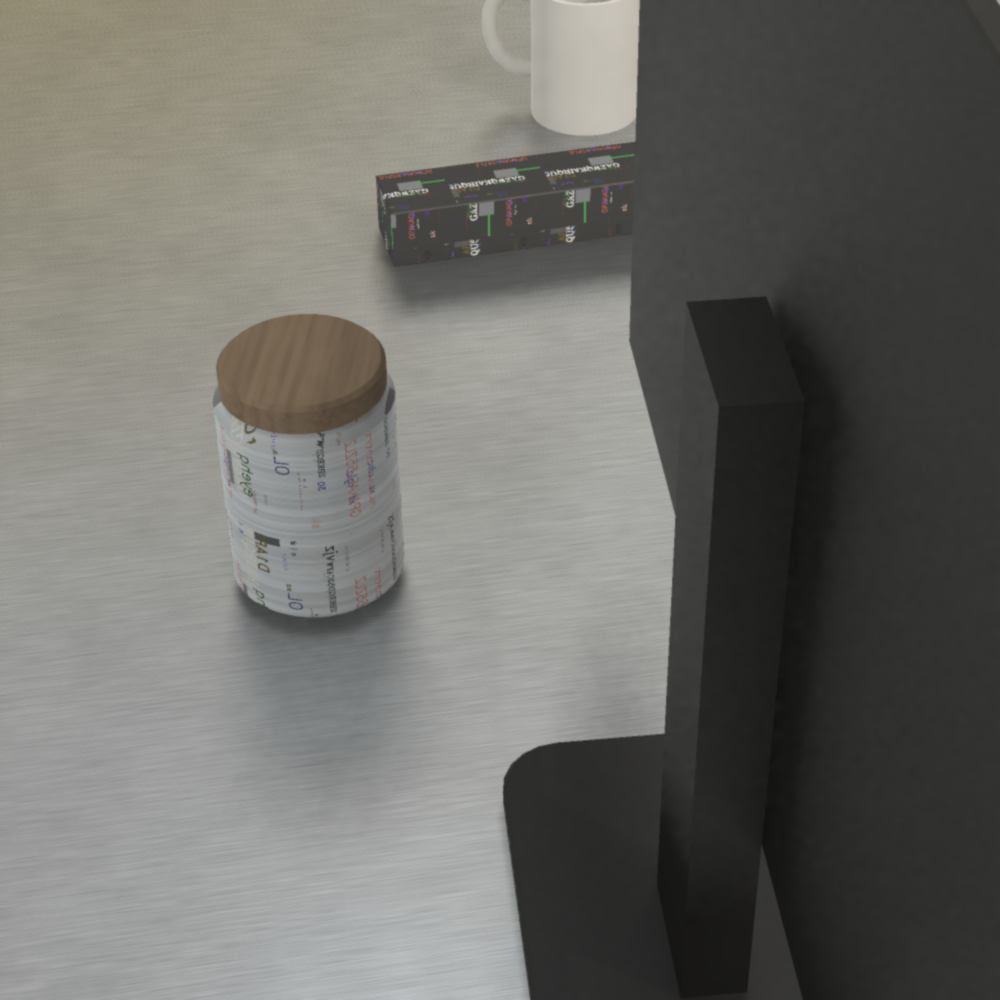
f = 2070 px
camera depth of the box at (507, 204) (cm):
116.4
distant one of pixel (907, 431), the jar at (310, 464):
jar at (310, 464)
further back: pixel (791, 772) or pixel (869, 546):
pixel (791, 772)
pixel (294, 351) minus pixel (806, 418) depth (cm):
29.8
sensor-to-pixel (25, 230) distance (cm):
120.9
sensor-to-pixel (366, 314) distance (cm):
113.5
